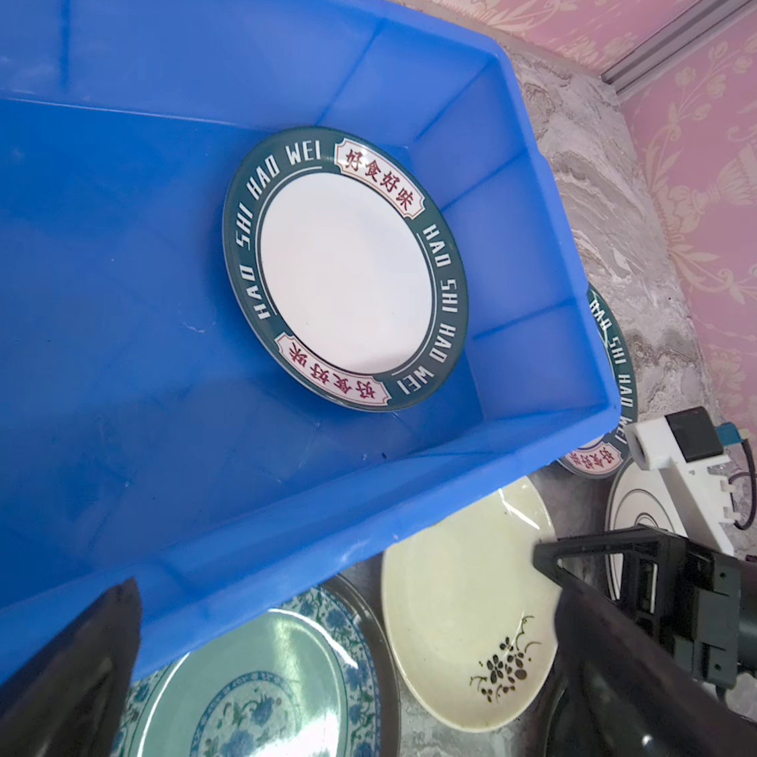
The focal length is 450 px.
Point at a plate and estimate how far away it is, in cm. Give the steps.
Pixel: (346, 273)
Edge pixels: (265, 139), (425, 398)
Size in the image = √((425 − 265)² + (398 − 139)²) = 304 px
Actual size ≈ 17.6 cm
Distance from the camera = focal length × actual size / size in the image = 450 × 17.6 / 304 = 26.1 cm
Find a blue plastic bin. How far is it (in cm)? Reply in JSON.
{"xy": [10, 419], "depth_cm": 19.0}
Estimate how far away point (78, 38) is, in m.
0.20
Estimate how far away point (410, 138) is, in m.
0.35
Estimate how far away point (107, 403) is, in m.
0.21
